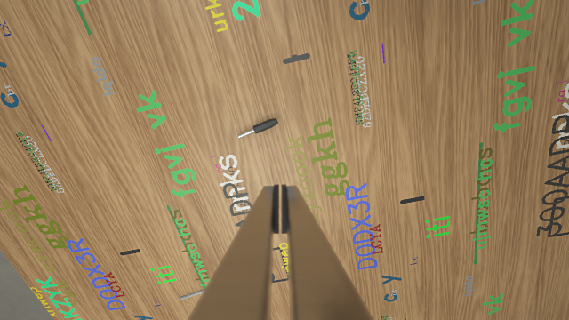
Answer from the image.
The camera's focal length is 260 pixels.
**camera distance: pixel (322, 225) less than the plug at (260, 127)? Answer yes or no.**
No.

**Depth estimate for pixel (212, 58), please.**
0.238 metres.

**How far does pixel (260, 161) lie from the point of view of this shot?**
0.275 metres.

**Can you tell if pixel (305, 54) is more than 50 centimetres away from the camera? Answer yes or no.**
No.

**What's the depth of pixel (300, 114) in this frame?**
0.256 metres.

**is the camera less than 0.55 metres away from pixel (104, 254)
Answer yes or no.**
Yes.

